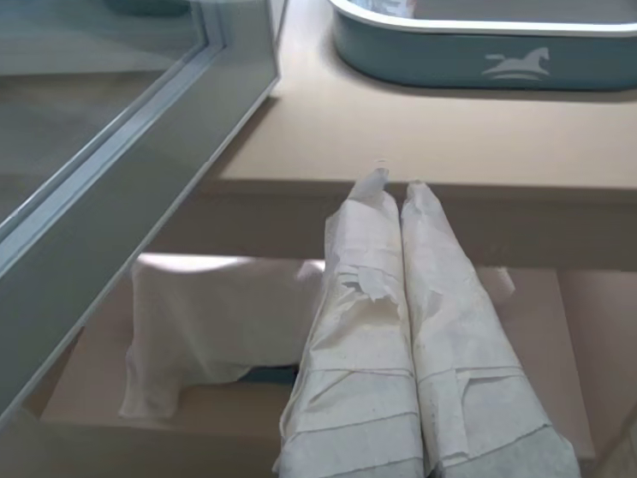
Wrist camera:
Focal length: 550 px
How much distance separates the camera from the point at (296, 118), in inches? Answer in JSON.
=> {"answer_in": 19.3}
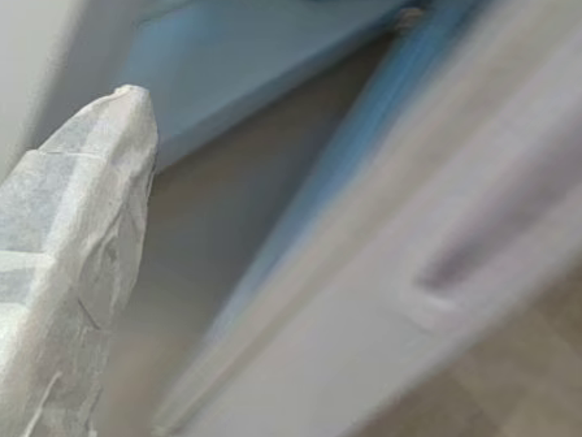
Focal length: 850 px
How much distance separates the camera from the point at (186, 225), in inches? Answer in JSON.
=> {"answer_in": 17.3}
